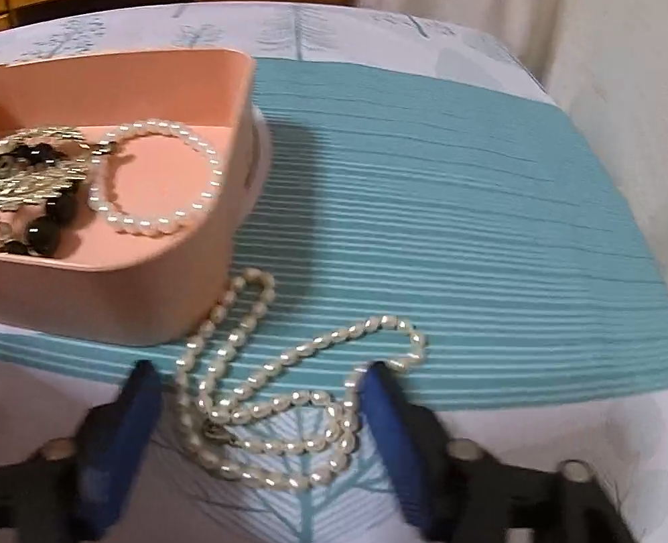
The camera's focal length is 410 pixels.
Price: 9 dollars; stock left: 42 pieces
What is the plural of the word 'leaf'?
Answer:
The plural of 'leaf' is 'leaves'.
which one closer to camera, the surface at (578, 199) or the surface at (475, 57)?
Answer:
the surface at (578, 199)
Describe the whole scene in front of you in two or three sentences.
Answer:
A string of pearl-like beads lies on a table between my two blurry gripper fingers. Beside it is a pink container holding a beaded bracelet and other jewelry in gold and black. The table is covered with a white cloth with a plant print, and a teal striped area lies across it.
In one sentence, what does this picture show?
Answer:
It shows a gripper reaching toward a pearl-like necklace on a table, next to a pink container of jewelry.
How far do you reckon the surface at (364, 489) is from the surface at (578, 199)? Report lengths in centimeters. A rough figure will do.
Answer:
20cm
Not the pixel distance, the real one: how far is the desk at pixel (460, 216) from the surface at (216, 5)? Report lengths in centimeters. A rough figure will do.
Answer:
31cm
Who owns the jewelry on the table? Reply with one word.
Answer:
Unknown
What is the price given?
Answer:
9 dollars
